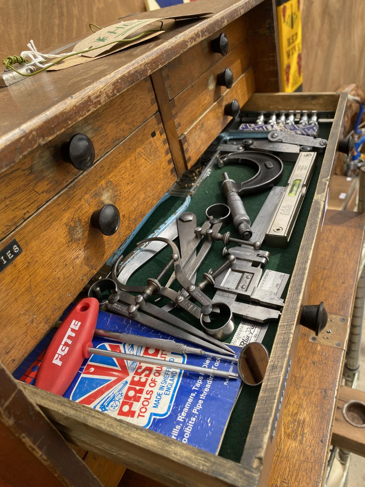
Input: What's the 3D distance the cardboard price tag located at (119, 34) to the drawer front panel located at (215, 119)?
Output: roughly 0.187 m
Input: Which of the drawer front panel located at (215, 119) or the cardboard price tag located at (119, 34) is the shorter distance from the camera?
Output: the cardboard price tag
